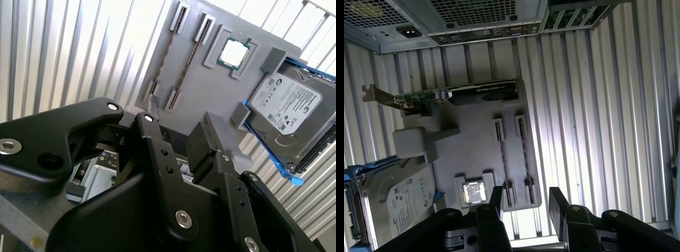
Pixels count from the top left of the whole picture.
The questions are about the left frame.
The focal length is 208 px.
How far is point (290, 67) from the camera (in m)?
0.273
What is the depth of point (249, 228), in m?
0.072
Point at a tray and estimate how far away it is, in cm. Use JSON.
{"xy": [204, 99], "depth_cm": 34.0}
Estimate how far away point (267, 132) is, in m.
0.278
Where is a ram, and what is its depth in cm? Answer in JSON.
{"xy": [163, 60], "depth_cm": 30.7}
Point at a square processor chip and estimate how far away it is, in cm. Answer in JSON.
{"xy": [233, 52], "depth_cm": 29.4}
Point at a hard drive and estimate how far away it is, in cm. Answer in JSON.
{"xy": [285, 104], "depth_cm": 26.0}
